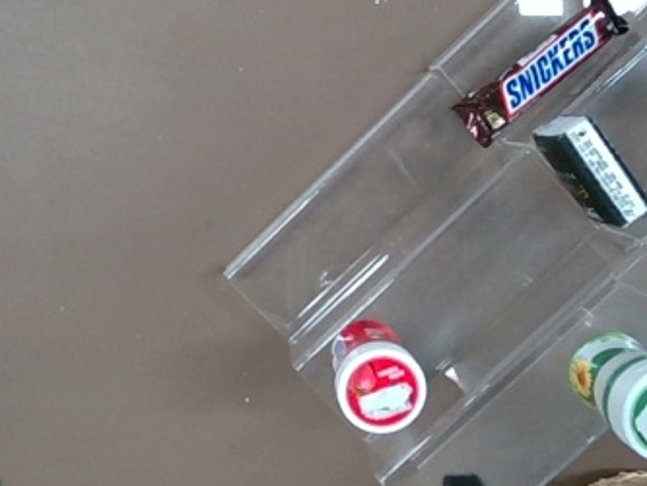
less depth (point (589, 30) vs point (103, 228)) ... Point (589, 30)
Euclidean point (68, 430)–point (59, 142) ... 23 centimetres
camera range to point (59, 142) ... 59 centimetres
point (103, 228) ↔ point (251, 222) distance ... 12 centimetres
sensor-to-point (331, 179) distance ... 61 centimetres
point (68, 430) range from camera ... 62 centimetres
